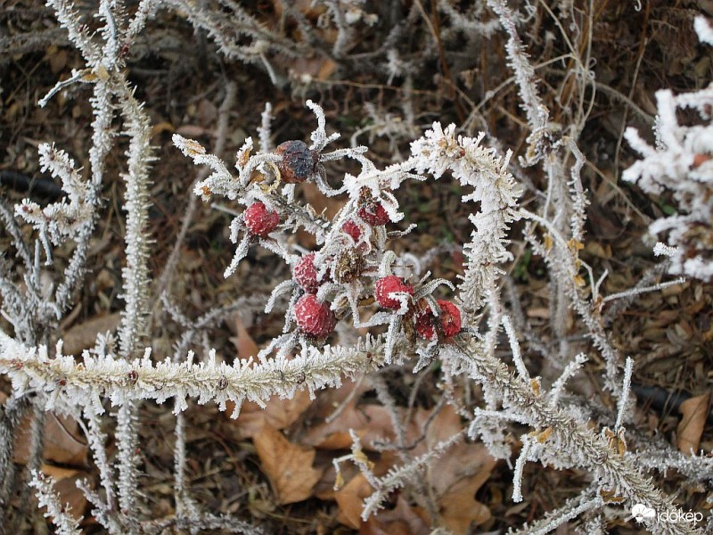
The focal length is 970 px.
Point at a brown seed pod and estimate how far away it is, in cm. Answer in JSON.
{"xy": [296, 161], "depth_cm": 36.2}
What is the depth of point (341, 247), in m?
0.35
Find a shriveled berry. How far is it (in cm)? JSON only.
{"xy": [314, 316], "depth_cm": 35.4}
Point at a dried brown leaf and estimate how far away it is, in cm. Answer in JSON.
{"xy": [286, 465], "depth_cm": 60.7}
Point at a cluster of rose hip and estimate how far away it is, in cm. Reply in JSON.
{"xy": [335, 271], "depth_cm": 34.7}
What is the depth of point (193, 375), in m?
0.34
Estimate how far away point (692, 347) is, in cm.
61.2
